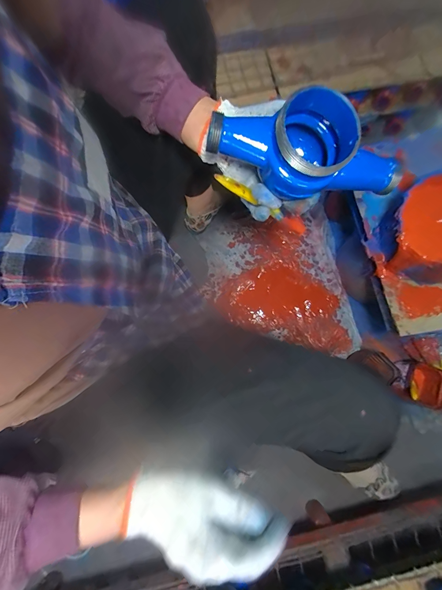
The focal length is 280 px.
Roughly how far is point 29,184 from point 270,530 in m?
0.324

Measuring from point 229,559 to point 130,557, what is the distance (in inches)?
20.06

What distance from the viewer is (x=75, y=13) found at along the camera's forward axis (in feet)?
1.017

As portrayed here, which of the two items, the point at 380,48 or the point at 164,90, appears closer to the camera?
the point at 164,90

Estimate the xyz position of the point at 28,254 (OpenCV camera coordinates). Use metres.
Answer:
(-0.105, -0.022, 0.155)

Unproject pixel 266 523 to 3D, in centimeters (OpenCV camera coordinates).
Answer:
(4.2, 20.9, 25.8)

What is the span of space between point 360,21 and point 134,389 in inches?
33.10

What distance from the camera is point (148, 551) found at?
570 millimetres

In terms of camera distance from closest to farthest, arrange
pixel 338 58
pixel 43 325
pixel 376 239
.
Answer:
pixel 43 325
pixel 376 239
pixel 338 58

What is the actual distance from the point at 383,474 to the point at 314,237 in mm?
572

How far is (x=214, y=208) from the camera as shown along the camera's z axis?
733mm

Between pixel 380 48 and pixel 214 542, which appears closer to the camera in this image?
pixel 214 542

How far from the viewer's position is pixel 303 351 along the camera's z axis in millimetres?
325

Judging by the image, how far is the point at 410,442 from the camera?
0.669 m

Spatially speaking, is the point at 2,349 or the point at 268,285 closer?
the point at 2,349

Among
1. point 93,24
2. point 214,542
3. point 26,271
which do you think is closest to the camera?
point 26,271

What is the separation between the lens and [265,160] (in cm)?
30.3

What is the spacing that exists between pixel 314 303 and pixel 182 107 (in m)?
0.542

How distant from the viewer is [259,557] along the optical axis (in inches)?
9.44

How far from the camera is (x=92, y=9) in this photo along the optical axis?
308 millimetres

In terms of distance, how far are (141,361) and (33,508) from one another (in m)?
0.159

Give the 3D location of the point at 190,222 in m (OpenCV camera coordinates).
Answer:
(-0.080, -0.192, 0.747)

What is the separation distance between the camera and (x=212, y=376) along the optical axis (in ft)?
1.118
